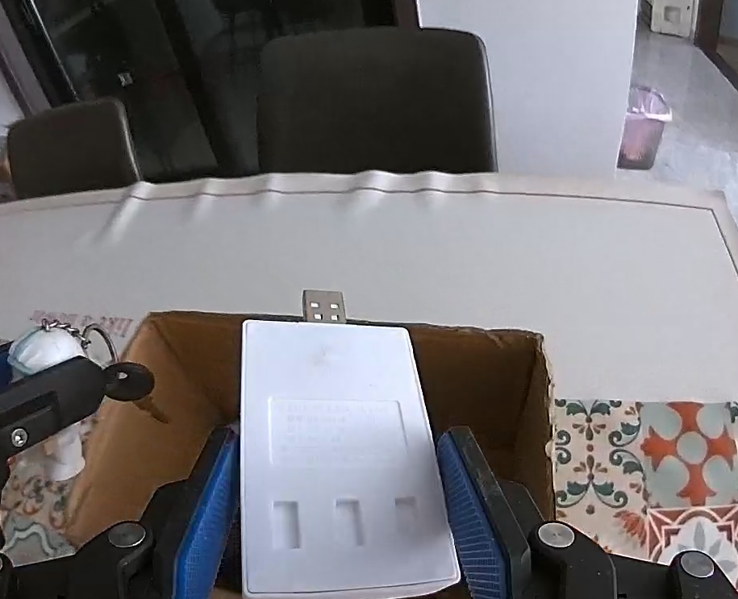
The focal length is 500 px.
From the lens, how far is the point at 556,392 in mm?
380

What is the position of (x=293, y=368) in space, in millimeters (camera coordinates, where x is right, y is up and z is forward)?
(-19, -17, 124)

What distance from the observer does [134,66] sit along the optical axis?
1.56 meters

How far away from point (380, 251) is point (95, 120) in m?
0.55

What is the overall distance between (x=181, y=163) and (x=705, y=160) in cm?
222.1

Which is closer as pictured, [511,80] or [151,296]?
[151,296]

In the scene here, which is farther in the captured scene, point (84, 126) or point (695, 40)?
point (695, 40)

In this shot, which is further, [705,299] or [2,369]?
[705,299]

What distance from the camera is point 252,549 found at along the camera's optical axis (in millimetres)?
96

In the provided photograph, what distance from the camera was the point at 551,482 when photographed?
189 millimetres

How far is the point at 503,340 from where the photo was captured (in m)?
0.24

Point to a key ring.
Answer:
(99, 340)

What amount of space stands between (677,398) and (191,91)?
5.561 ft

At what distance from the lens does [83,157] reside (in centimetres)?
72.8

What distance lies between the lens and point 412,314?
45.4 centimetres

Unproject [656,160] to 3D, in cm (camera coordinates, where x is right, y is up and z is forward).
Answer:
(117.8, 57.1, 172.8)

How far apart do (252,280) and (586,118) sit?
48.13 inches

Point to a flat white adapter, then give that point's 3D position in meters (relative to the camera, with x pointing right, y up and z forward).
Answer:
(341, 461), at (-0.006, -0.038, 0.111)

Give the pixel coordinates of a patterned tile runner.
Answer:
(688,469)

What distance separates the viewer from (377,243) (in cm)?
52.1
